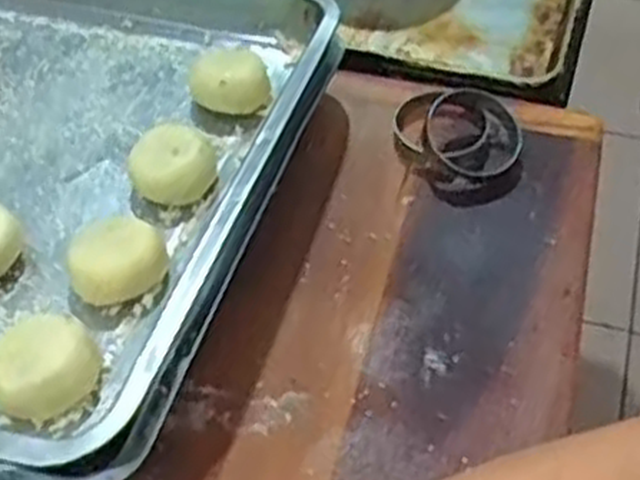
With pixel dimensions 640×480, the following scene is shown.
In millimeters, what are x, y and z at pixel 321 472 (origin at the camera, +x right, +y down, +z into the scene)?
(1, 124, 513)

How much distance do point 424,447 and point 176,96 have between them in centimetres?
29.5

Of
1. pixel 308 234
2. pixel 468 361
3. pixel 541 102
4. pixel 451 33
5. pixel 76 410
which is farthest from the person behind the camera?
pixel 451 33

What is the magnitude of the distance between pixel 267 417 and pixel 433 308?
0.400 ft

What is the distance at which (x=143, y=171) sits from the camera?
0.573 m

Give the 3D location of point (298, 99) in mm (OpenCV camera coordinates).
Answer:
(-13, -87, 584)

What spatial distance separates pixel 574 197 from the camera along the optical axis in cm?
63.5

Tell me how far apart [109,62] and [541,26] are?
1.182ft

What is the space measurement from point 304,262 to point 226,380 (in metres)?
0.100

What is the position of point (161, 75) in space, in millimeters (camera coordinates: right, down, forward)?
(-112, -116, 669)

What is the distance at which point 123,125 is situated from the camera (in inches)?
25.13

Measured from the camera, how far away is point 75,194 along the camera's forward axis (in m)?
0.601

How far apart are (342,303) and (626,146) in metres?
1.023

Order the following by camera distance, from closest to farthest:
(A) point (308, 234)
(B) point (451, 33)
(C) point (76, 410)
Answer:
1. (C) point (76, 410)
2. (A) point (308, 234)
3. (B) point (451, 33)

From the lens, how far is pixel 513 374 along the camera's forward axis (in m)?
0.545

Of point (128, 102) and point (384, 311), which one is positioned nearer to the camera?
point (384, 311)

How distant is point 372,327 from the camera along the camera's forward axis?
1.877 ft

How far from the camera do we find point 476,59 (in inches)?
30.15

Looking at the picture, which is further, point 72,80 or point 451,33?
point 451,33

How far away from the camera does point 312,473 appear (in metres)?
0.513

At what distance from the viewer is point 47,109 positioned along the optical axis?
650mm

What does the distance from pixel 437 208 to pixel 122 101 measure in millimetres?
228

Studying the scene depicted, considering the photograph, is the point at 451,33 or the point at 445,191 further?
the point at 451,33
